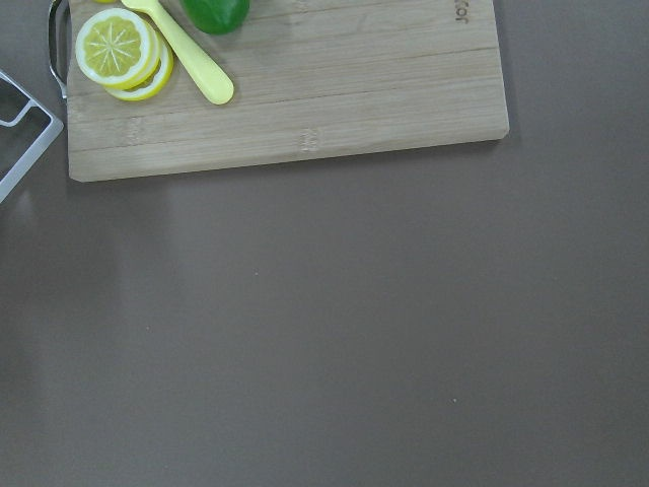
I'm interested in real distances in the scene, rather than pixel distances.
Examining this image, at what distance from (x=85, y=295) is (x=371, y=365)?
22.4cm

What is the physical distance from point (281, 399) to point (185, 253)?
0.131m

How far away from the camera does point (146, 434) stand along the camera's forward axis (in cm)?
34.9

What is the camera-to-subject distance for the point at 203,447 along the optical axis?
0.346 meters

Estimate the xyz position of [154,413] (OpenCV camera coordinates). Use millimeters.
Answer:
(-127, 124, 350)

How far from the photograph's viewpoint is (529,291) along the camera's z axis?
34.0cm

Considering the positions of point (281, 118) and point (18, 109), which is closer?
point (281, 118)

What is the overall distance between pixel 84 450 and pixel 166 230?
17.5 cm

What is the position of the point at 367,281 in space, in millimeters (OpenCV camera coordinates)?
(31, 26, 348)

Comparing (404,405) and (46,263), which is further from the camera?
(46,263)

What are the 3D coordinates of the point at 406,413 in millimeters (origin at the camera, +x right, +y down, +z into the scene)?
(58, 120, 338)

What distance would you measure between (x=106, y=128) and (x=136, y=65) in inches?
2.08

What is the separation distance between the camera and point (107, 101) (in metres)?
0.358

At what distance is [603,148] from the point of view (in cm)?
34.5

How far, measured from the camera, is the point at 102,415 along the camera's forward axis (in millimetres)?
353

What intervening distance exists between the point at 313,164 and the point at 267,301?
0.109 m

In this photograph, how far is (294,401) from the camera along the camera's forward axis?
34.4cm

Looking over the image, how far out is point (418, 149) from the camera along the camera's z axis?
35.4cm

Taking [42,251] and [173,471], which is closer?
[173,471]

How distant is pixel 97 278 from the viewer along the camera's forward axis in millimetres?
363

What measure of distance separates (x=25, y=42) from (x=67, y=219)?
0.506 ft
